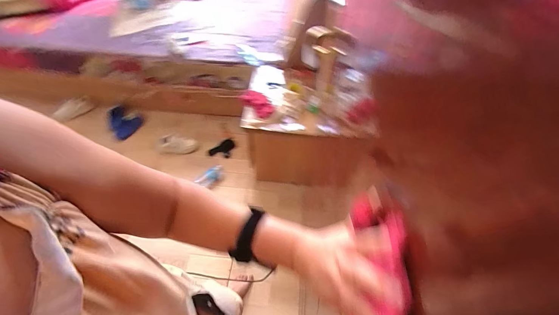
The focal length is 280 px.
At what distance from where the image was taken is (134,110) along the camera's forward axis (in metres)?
1.97

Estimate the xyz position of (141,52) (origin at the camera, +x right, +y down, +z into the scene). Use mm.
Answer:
(-858, -656, 1743)

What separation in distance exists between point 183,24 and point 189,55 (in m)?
0.43

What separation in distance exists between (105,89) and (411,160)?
6.840 feet

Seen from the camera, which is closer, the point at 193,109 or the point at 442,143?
the point at 442,143

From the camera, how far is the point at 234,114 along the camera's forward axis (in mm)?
1929

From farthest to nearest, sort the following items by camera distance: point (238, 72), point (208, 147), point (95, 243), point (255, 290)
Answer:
1. point (208, 147)
2. point (238, 72)
3. point (255, 290)
4. point (95, 243)

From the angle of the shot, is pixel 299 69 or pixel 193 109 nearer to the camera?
pixel 299 69

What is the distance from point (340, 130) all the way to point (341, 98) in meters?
0.23

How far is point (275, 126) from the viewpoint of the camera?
126.0cm

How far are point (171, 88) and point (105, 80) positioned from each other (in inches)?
18.64

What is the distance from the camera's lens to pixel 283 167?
1544 millimetres

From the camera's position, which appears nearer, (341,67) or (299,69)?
(299,69)

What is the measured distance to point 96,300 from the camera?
186 mm

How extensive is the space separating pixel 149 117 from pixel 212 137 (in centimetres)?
49.4

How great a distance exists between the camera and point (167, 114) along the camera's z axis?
1.99 metres

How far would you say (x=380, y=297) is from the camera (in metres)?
0.21

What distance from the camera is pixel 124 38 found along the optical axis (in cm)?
182.2

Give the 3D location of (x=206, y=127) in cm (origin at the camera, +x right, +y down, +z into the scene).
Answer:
(-50.8, -20.6, 194.3)

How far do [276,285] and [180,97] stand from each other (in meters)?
1.34

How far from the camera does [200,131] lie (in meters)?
1.95

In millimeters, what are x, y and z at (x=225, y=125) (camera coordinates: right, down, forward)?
(-374, -226, 1956)

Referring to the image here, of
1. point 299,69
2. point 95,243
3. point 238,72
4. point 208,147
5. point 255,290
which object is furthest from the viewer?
point 208,147
